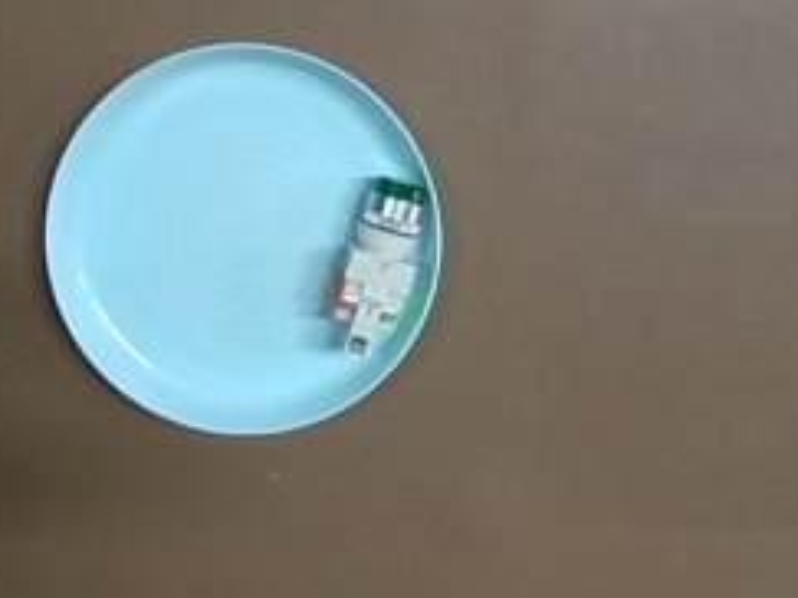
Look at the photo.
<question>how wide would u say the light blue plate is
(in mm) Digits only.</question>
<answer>182</answer>
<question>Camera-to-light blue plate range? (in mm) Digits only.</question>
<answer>599</answer>
